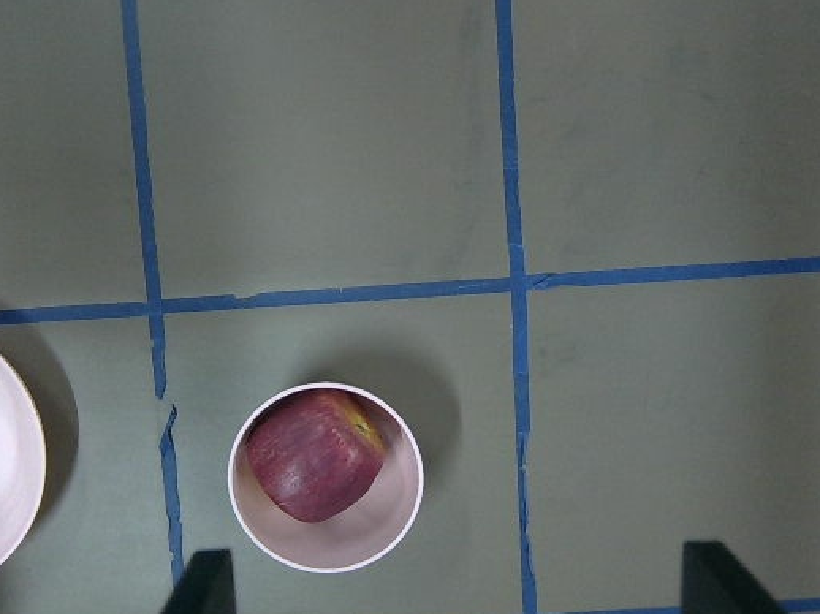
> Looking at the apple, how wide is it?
7.9cm.
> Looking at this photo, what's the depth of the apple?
46.1cm.
